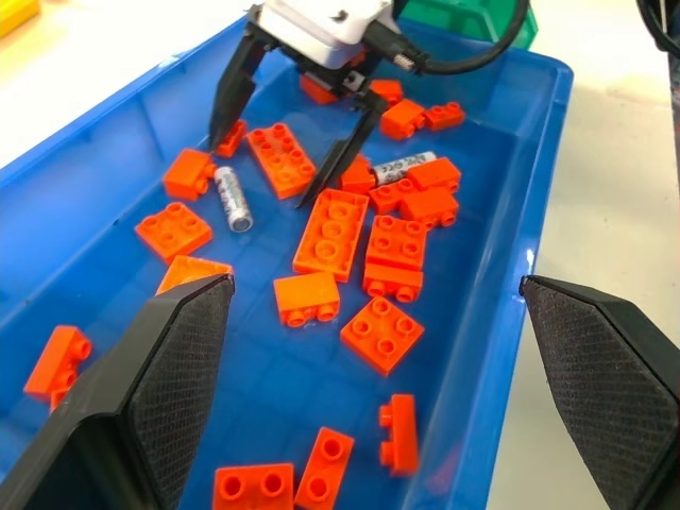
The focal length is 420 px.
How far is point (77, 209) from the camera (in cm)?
21.5
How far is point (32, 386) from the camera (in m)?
0.171
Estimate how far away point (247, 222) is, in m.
0.242
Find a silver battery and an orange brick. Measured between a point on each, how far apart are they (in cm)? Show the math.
Silver battery: pixel (239, 218), depth ≈ 23.6 cm
Orange brick: pixel (173, 233), depth ≈ 22.7 cm
Gap in the image plane ≈ 3.5 cm
Depth gap = 23.6 - 22.7 = 0.9 cm
Distance = √(gap in the image plane² + depth gap²) = √(3.5² + 0.9²) = 3.6 cm
